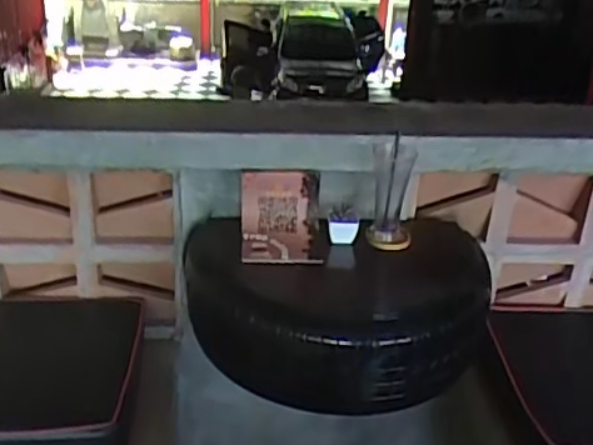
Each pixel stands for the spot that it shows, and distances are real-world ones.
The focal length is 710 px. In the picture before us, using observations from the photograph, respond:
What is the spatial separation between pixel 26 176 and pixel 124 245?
0.753ft

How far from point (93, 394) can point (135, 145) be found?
71.5 cm

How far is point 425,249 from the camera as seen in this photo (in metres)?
1.354

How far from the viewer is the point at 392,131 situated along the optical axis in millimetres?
1273

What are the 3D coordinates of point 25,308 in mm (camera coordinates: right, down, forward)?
(-531, 168, 1387)

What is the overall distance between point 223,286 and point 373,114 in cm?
40.8

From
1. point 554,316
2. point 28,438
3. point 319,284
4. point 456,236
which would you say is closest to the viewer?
point 28,438

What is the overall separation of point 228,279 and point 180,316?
36.0 centimetres

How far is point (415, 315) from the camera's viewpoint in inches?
45.73

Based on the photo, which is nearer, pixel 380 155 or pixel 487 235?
pixel 380 155

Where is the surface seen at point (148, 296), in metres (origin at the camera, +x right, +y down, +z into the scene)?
(-0.303, 0.152, 1.451)

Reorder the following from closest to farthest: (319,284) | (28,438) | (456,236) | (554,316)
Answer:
(28,438) < (319,284) < (456,236) < (554,316)

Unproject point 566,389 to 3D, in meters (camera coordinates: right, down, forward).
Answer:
(0.639, 0.396, 1.713)

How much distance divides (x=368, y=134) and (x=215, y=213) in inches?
12.48

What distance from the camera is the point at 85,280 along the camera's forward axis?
1.393 m

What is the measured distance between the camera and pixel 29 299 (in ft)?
4.526

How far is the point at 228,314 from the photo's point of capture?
114.3cm

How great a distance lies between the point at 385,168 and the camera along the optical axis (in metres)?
1.312

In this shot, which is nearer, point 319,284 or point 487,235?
point 319,284

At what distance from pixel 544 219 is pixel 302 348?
67.0cm

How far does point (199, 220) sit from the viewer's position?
1.317 m

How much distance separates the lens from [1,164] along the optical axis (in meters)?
1.191

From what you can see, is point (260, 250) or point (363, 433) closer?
point (260, 250)
